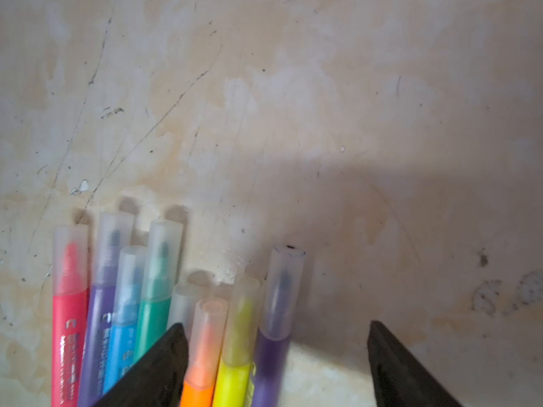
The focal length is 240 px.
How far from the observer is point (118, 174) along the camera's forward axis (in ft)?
0.464

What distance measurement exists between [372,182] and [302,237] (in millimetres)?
39

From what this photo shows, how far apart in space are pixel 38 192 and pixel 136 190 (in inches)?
2.98

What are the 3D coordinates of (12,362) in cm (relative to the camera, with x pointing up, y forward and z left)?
(-10.1, 16.9, 17.6)

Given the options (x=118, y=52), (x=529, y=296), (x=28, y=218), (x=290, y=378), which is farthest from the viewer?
(x=28, y=218)

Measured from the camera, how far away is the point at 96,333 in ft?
0.444

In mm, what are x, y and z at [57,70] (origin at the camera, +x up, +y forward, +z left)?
(76, 151, 131)

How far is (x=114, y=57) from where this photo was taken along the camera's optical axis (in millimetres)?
140

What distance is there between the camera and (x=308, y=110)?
11.2cm

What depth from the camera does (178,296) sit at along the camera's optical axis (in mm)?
127

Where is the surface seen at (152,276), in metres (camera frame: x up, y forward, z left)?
(-0.036, 0.128, 0.062)

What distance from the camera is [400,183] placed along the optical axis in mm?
102

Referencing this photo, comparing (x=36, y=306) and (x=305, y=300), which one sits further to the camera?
(x=36, y=306)

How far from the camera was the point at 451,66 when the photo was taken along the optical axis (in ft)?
0.315

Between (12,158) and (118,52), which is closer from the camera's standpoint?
(118,52)

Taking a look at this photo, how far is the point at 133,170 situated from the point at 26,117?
3.50 inches

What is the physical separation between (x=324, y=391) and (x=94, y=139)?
0.178 meters

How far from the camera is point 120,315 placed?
129 mm

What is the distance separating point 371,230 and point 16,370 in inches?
9.60

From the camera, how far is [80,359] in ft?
0.471

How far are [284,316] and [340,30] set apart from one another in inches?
4.95

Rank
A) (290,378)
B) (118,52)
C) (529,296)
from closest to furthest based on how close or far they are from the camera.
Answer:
(529,296)
(290,378)
(118,52)

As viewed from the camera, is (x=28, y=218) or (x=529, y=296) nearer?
(x=529, y=296)
